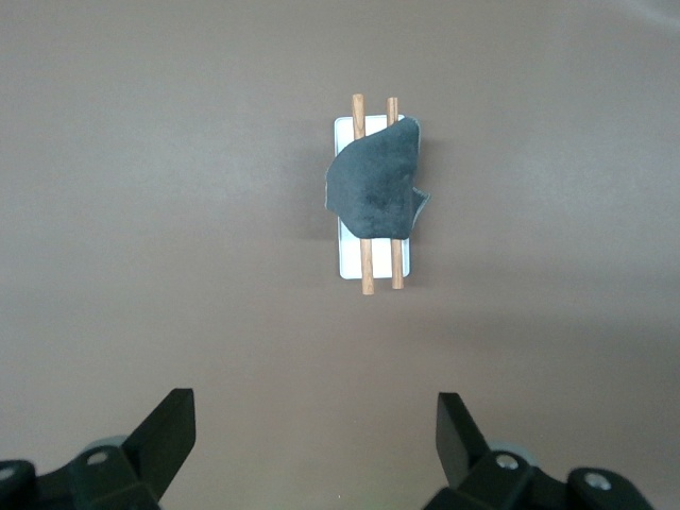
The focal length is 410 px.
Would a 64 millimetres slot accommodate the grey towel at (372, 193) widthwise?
No.
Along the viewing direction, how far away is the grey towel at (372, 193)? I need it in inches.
19.4 inches.
